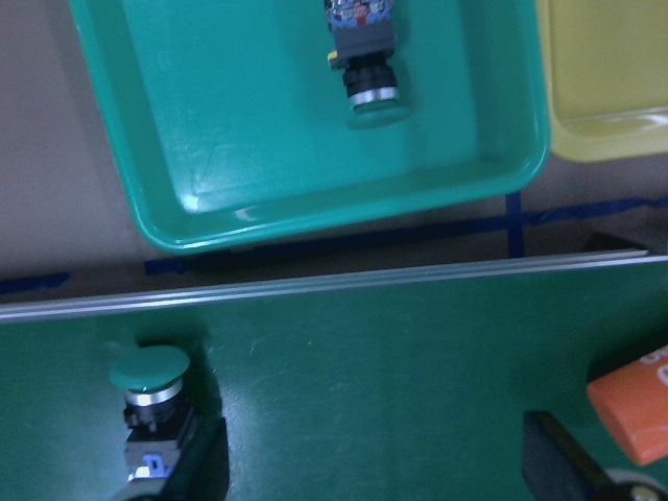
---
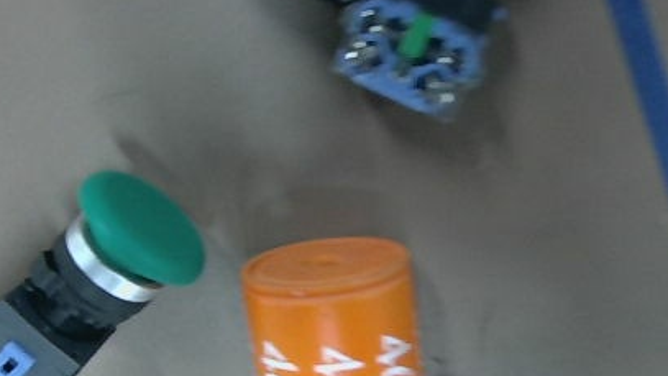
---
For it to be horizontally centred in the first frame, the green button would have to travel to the right.
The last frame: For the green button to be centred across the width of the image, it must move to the right.
